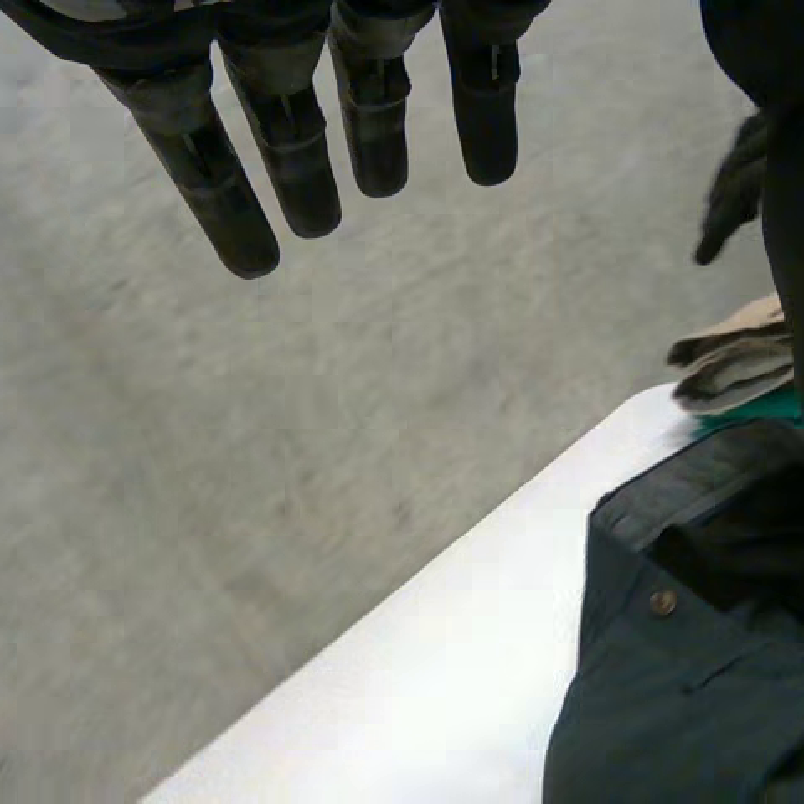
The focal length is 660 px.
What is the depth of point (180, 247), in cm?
67.1
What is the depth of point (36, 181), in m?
0.605
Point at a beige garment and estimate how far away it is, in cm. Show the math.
Position in the image: (736, 360)
Opposite edges: (716, 325), (750, 399)
Size in pixels = sqrt((750 - 716)^2 + (399 - 325)^2) = 81 px
Real size: about 7.9 cm
Distance = focal length * real size / size in pixels = 660 * 7.9 / 81 = 64.4 cm
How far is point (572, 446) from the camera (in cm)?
94.0
